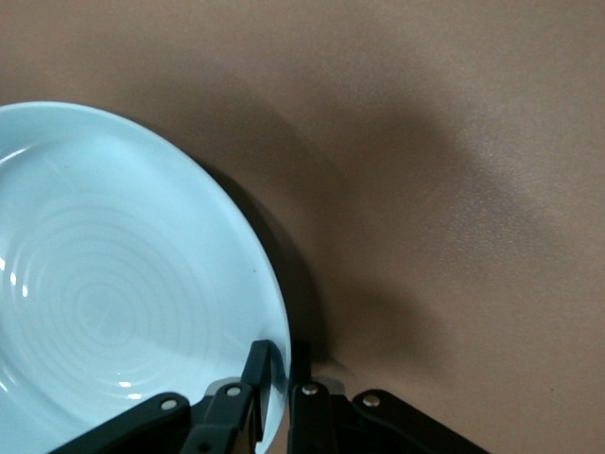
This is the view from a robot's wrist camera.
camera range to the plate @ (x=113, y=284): 164 millimeters.
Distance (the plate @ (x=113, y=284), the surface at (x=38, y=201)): 49 millimeters.
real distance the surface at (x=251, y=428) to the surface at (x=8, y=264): 141 millimeters.
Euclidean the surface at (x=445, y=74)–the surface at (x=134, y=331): 166 millimeters.
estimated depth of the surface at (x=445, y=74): 122 millimeters.
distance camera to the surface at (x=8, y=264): 169 millimeters.
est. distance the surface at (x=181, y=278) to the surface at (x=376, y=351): 88 millimeters.
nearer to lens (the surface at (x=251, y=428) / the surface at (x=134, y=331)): The surface at (x=251, y=428).
